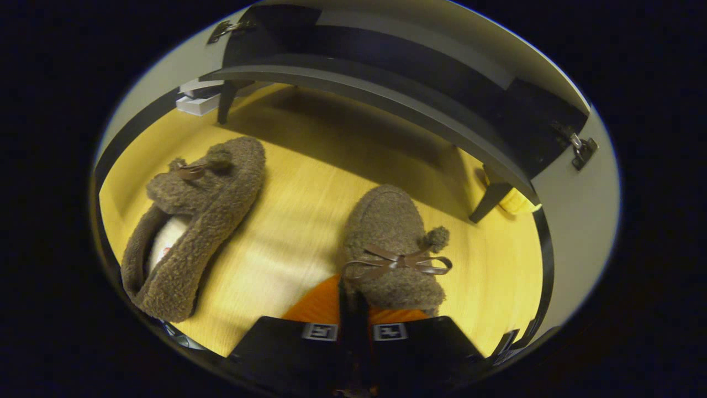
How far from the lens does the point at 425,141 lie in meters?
0.328

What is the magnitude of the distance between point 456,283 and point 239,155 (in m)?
0.297

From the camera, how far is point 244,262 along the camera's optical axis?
128 mm

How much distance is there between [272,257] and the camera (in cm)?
14.0

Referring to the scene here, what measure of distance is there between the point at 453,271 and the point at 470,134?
0.619 feet

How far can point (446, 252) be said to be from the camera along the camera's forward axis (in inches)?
7.94

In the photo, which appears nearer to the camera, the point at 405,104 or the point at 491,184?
the point at 405,104

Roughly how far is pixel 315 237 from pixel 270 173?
9.7 cm

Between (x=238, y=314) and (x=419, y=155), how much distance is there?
0.359m

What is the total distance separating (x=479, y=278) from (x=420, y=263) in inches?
7.32

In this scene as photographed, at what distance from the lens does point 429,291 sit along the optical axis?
0.300 feet

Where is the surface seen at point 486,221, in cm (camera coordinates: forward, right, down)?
(26.5, 25.2, 3.9)

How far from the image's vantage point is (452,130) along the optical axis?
124mm

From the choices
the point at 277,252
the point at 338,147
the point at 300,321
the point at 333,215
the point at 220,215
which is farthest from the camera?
the point at 338,147

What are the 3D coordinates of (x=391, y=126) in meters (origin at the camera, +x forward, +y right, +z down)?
(0.315, 0.075, -0.173)

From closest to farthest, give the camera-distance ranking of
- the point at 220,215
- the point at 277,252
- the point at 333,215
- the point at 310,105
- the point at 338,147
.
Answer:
the point at 220,215 → the point at 277,252 → the point at 333,215 → the point at 338,147 → the point at 310,105

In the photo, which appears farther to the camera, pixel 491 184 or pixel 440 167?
pixel 440 167

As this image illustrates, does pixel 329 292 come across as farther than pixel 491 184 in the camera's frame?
No

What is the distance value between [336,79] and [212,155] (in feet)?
0.417

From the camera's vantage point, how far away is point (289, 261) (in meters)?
0.144

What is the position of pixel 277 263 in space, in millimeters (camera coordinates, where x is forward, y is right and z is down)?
(138, -70, 61)

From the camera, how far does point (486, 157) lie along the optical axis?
130 mm

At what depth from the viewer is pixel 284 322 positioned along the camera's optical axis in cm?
6.2
